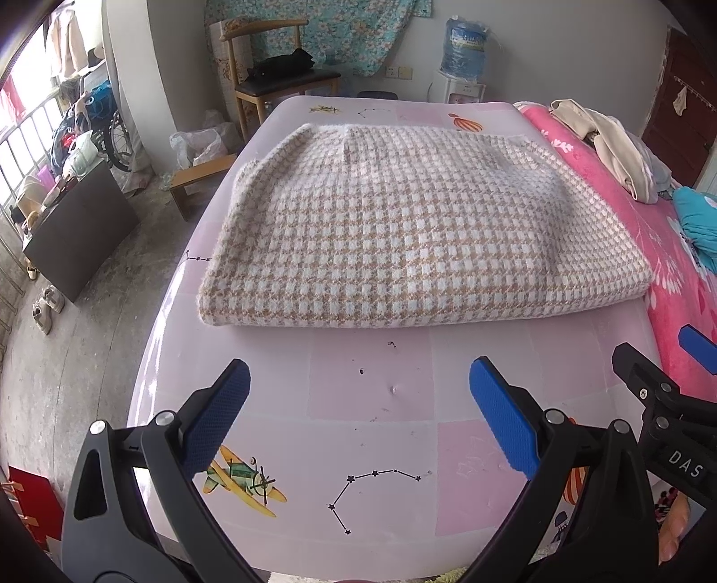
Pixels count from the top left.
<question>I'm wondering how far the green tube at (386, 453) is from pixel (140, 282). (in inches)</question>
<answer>not found</answer>
